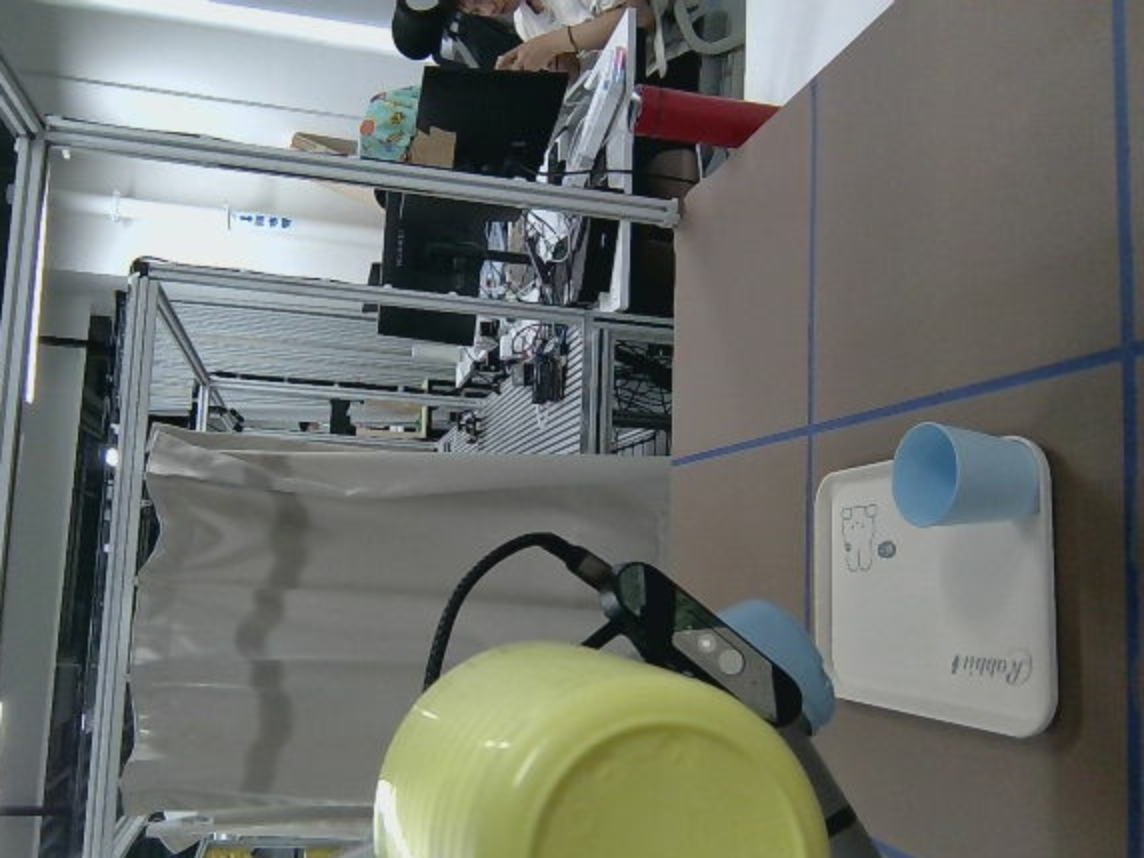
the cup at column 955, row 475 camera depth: 67.2 cm
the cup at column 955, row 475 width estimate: 6.5 cm
